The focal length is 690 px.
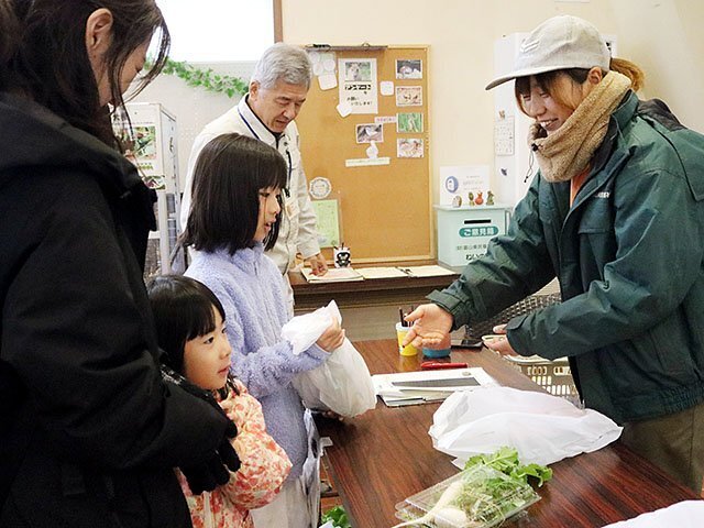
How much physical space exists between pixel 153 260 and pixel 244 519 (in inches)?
105

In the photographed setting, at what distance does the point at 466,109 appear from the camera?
4168 mm

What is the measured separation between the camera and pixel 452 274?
3754 mm

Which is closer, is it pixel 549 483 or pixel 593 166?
pixel 549 483

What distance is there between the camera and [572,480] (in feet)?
4.19

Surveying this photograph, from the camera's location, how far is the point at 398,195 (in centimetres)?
411

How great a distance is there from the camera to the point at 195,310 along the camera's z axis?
1292mm

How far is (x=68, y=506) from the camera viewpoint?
2.78 ft

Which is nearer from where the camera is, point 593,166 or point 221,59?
point 593,166

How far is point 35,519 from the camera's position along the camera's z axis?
835 mm

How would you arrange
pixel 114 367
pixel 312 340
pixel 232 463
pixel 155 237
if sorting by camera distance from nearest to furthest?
pixel 114 367, pixel 232 463, pixel 312 340, pixel 155 237

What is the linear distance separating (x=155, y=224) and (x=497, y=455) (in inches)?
29.0

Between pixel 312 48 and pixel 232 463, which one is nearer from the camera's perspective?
pixel 232 463

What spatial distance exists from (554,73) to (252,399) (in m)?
0.99

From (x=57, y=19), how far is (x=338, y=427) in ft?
3.55

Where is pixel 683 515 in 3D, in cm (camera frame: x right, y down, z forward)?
(49, 37, 101)

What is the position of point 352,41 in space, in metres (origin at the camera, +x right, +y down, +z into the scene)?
(0.00, -1.28, 3.98)

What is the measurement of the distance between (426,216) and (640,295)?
279 cm

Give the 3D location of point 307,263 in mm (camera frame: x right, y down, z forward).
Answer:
(-241, -3, 3727)

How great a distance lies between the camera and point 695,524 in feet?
3.27

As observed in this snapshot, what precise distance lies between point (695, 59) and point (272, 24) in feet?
7.66

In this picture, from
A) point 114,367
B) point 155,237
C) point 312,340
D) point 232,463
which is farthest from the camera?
point 155,237

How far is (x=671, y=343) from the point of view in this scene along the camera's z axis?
1465 millimetres
